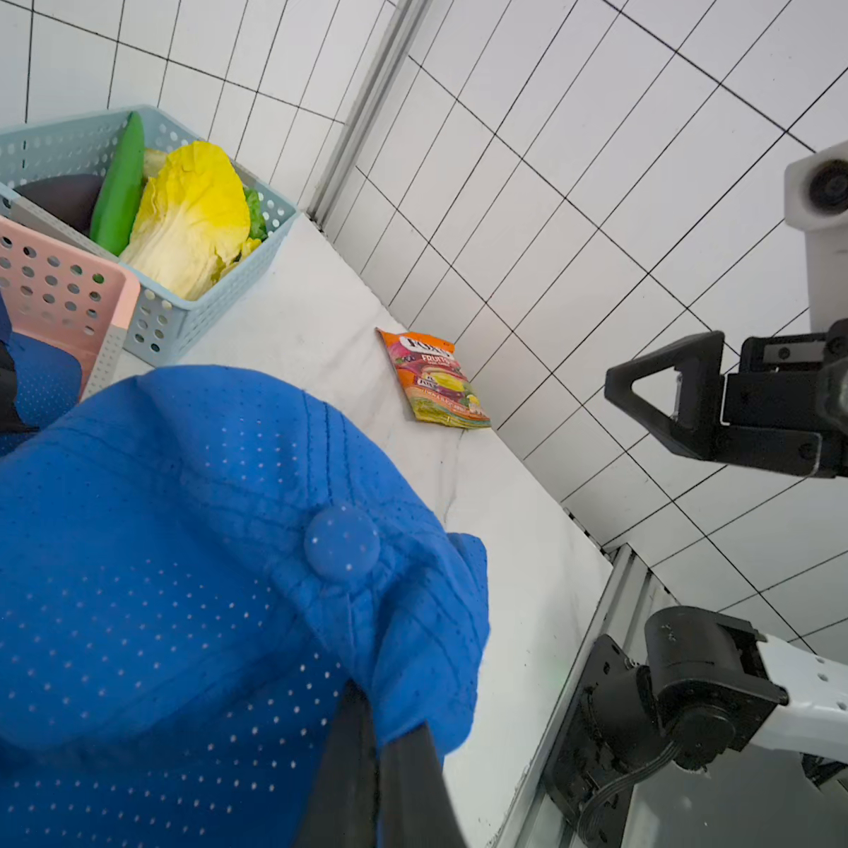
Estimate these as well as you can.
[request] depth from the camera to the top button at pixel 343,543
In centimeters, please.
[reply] The top button at pixel 343,543 sits about 9.3 centimeters away.
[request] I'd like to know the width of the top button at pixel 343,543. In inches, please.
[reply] I'd say 0.6 inches.
